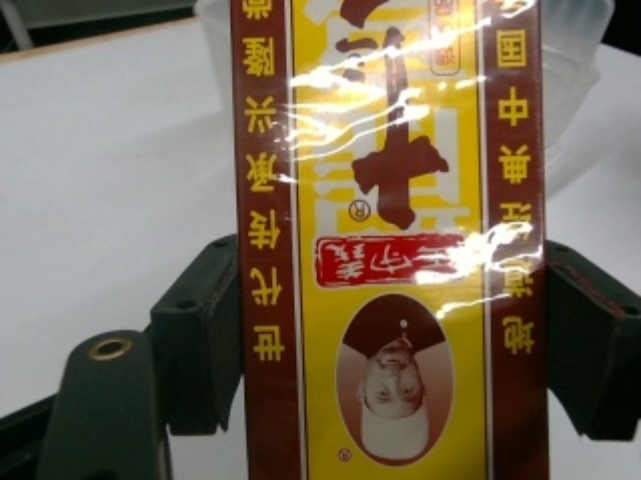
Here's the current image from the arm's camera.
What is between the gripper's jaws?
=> A shiny yellow and brown package
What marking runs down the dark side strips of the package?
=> Yellow Chinese characters
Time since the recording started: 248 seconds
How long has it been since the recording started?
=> It has been 248 seconds since the recording started.
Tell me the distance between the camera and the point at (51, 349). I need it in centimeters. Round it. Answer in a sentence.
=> Looking through the camera, the point at (51, 349) is about 19 centimeters away.
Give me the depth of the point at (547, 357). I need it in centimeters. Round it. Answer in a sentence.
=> The photo places the point at (547, 357) at a depth of 8 centimeters.
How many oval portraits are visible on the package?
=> There is one oval portrait.
